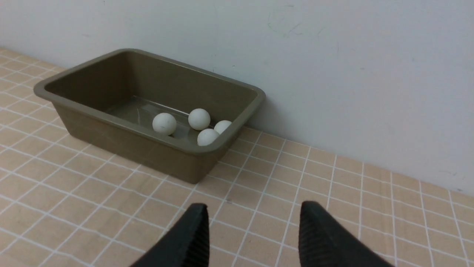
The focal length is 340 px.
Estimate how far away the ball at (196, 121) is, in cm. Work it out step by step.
Actual span ~ 3.9 cm
Edge pixels: (191, 127), (206, 111)
Apparent span = sqrt((206 - 191)**2 + (127 - 111)**2) = 22 px
Distance from the camera = focal length * actual span / apparent span = 340 * 3.9 / 22 = 60.3 cm
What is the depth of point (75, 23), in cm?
68.1
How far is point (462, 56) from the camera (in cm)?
46.6
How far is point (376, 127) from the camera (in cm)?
56.6
